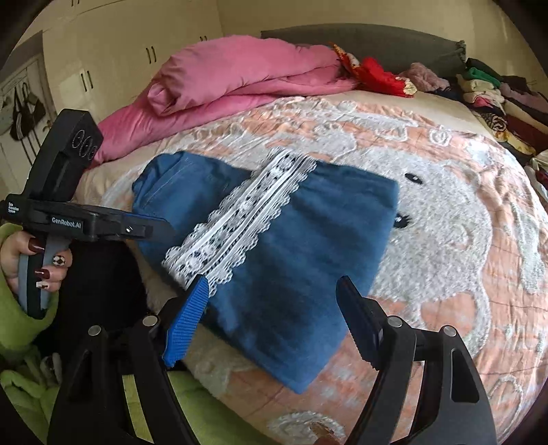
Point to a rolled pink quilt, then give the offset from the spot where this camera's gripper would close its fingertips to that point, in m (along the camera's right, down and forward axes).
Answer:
(240, 78), offset (-0.098, -0.484, 0.392)

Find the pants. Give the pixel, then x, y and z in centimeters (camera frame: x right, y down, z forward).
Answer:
(274, 246), at (0.2, 1.9, 18.3)

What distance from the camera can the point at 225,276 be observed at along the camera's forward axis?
0.567 feet

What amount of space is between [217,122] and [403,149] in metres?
0.56

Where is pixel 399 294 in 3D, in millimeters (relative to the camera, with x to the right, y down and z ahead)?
(107, 58, 146)

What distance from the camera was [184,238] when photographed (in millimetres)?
222

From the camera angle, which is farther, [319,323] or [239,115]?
[239,115]

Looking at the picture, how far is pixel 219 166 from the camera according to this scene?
291mm

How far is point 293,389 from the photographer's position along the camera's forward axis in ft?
0.35

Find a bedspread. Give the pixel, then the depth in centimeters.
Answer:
(444, 212), 19.1 centimeters

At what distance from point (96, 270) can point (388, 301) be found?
1.148 ft

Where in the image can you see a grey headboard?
(377, 45)

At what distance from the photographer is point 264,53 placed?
52.4cm

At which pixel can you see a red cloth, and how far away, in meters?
(377, 75), 0.731 meters

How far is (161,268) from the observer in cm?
19.7

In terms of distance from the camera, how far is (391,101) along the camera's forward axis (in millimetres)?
660

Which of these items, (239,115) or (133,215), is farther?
(239,115)

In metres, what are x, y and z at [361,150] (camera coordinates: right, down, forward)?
(0.152, -0.127, 0.318)

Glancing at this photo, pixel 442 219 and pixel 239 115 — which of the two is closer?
pixel 442 219

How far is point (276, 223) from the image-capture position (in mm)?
200

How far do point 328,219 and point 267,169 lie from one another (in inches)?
3.76

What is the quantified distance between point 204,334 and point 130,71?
8.342ft
